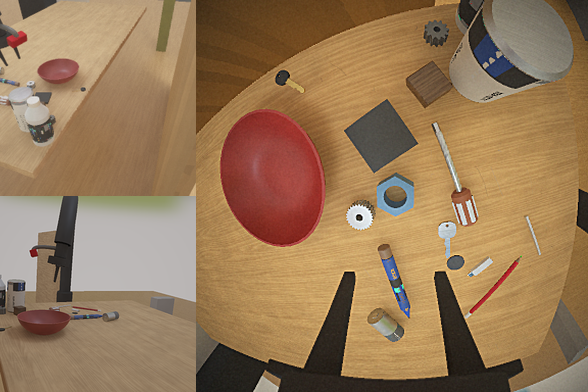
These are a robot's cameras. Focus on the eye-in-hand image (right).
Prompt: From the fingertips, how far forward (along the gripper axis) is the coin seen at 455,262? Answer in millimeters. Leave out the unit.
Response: 110

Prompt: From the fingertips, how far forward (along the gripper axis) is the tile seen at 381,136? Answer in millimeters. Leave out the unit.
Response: 139

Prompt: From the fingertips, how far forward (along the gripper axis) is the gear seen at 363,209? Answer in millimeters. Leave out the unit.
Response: 116

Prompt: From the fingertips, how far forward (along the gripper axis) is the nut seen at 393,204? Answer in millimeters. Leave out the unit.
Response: 122

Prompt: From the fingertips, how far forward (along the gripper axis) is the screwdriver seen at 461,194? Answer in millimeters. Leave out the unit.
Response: 109

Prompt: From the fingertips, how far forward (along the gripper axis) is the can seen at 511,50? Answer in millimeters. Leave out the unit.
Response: 27

